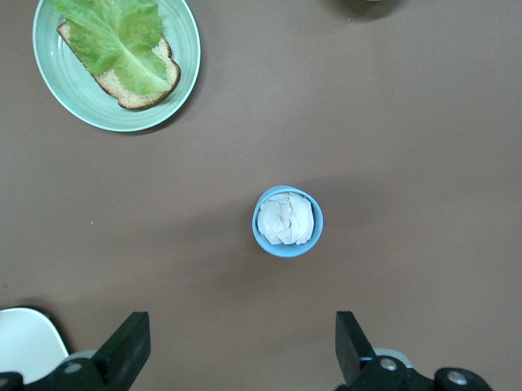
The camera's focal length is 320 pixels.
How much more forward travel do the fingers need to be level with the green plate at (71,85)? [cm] About 25.1cm.
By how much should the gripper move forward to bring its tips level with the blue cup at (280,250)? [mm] About 204mm.
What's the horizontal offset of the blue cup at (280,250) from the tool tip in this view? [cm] Right 2.9cm.
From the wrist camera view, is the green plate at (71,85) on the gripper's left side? Yes.
